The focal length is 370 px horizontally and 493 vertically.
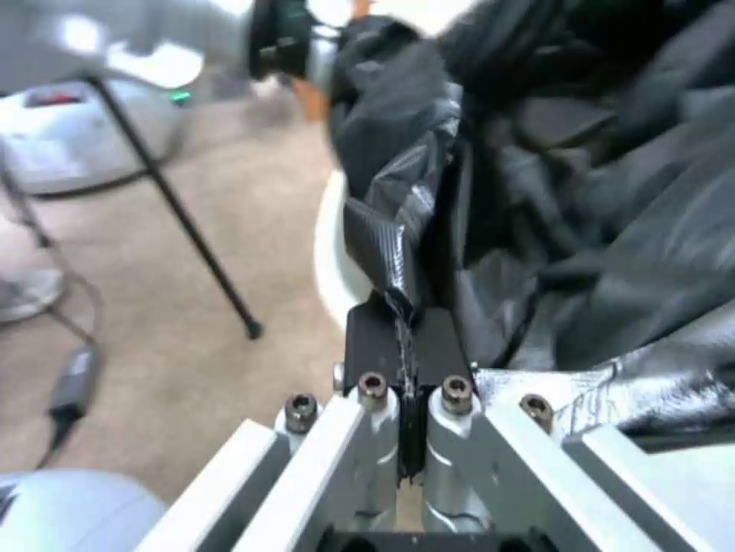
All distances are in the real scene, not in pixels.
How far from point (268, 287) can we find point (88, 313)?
44.7 centimetres

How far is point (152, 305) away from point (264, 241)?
312 mm

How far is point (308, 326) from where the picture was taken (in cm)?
85.9

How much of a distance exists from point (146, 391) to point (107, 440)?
0.093 metres

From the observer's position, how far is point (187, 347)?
0.840m

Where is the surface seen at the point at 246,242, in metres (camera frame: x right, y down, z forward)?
(-0.349, -0.075, 1.092)

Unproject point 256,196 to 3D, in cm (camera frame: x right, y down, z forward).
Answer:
(-36.6, -20.1, 125.0)

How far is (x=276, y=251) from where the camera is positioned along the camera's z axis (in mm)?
1048

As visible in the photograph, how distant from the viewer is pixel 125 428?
0.718m

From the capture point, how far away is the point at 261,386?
0.760 metres

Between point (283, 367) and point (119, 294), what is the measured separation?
51.1cm

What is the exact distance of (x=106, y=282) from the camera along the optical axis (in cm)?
99.8

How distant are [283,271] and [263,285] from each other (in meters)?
0.059

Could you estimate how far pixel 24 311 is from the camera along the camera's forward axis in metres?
0.935

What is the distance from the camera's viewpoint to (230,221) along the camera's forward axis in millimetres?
1162

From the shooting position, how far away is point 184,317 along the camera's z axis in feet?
2.954

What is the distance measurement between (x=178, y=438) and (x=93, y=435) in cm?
17.4

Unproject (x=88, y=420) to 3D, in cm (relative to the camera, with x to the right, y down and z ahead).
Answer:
(-54.9, 21.3, 73.5)
